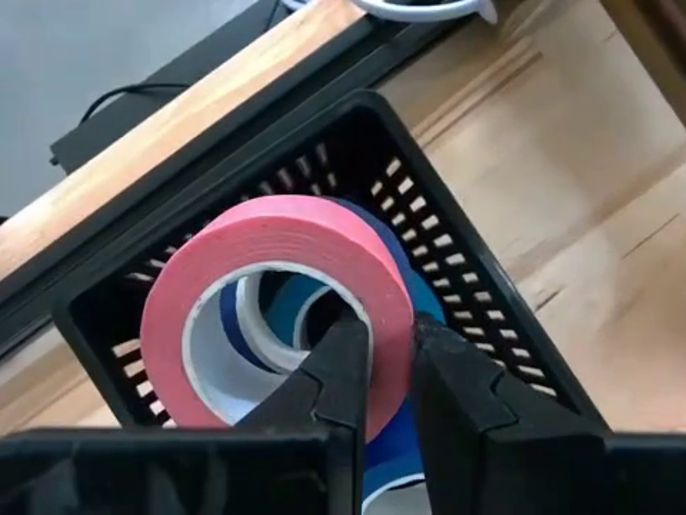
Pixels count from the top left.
Find the distance between the black basket at <483, 306> and the point at <122, 324>. Give it in millimeters. Leave out the unit. -> 111
If I'm looking through this camera, how far away is the point at <410, 152>? Give it in millimeters. Leave out the unit. -> 128
Estimate the distance between the camera and the black basket at <483, 306>. Give it in millimeters. Leave out the unit. -> 143
What's the depth to the pink tape roll at <266, 299>? Give it in millimeters. Leave out the unit. -> 150
Camera distance of the point at <43, 415>? Give it in millimeters. Leave out the unit. -> 182
Along the viewing direction, how far away is the point at <122, 324>? Give it in millimeters. Leave out the unit. -> 141
Depth of the point at <340, 246> from the viewer? Give it in millimeters. Leave out the unit. -> 96
